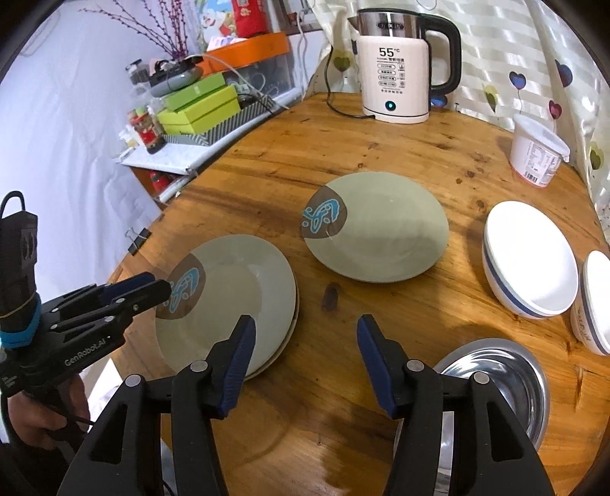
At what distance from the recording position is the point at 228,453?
0.14 m

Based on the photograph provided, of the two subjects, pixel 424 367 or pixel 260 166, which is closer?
pixel 424 367

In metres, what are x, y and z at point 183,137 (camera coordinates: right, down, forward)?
(-0.316, -0.316, 0.494)

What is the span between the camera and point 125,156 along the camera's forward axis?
69.2 cm

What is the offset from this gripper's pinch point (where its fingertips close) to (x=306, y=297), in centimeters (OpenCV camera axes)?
(0.1, -0.2, 8.0)

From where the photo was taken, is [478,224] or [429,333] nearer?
[429,333]

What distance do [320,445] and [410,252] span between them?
181 millimetres

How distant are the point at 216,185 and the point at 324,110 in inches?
11.98

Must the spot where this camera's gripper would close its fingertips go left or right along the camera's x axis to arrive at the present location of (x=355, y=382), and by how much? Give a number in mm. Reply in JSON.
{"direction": "right", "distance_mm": 38}

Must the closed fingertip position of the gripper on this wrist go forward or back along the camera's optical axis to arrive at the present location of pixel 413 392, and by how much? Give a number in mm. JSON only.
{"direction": "back", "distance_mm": 65}

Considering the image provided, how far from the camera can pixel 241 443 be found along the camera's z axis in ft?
0.47

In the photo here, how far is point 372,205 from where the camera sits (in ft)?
0.80

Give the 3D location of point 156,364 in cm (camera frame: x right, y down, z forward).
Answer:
(-15.8, 11.3, 19.5)

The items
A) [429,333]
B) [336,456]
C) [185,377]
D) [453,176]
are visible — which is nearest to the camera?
[185,377]

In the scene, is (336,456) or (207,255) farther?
(207,255)

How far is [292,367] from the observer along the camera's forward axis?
176 mm

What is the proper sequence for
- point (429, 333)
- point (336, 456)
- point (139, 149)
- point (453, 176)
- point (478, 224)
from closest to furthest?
point (336, 456)
point (429, 333)
point (478, 224)
point (453, 176)
point (139, 149)

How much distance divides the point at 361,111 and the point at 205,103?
357 millimetres

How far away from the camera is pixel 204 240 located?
0.28m

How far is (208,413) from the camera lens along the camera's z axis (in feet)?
0.20

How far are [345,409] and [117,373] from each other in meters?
0.27

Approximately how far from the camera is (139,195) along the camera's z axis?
3.002 feet

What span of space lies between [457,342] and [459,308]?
1.26 inches

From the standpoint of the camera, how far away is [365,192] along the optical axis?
0.25 metres

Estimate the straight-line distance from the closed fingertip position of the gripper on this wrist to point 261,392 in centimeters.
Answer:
9.0

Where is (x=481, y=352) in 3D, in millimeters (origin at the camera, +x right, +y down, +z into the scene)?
(119, 63, 115)

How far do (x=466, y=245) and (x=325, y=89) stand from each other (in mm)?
588
